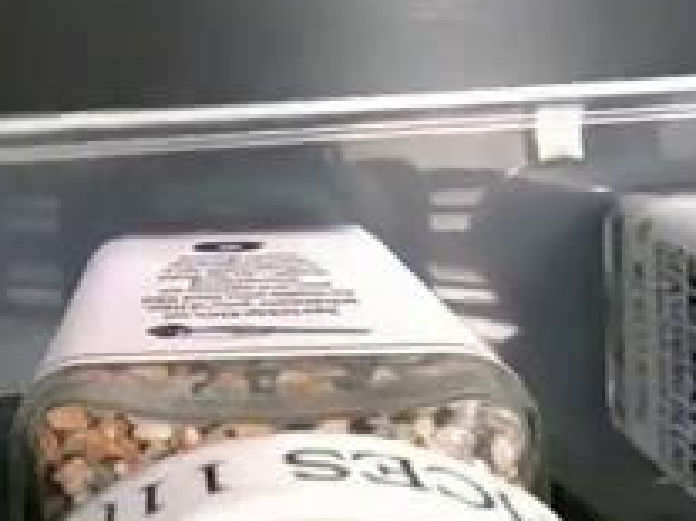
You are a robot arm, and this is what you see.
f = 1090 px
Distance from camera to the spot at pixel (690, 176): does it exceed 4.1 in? yes
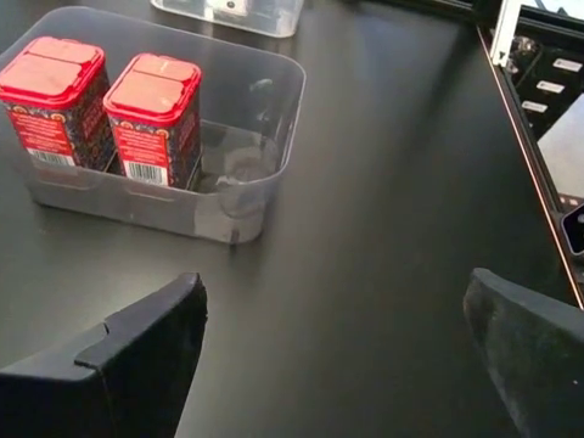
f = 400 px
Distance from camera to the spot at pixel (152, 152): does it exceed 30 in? no
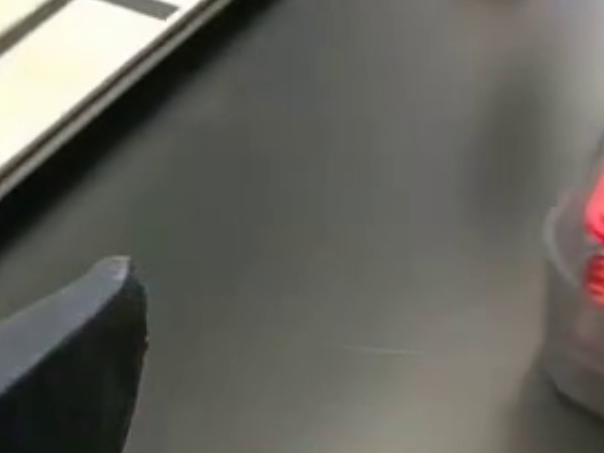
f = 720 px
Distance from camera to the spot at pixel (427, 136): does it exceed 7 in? yes
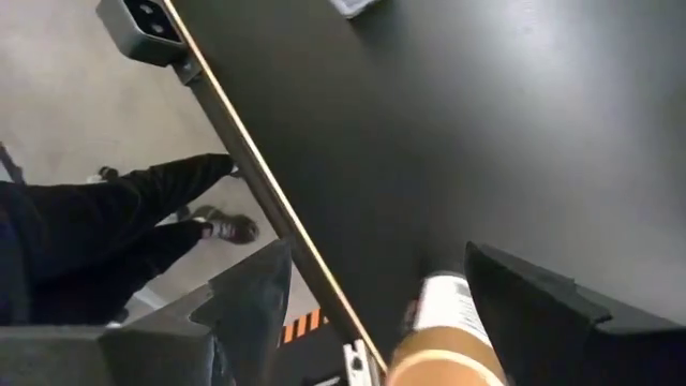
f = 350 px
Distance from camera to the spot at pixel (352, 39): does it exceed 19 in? no
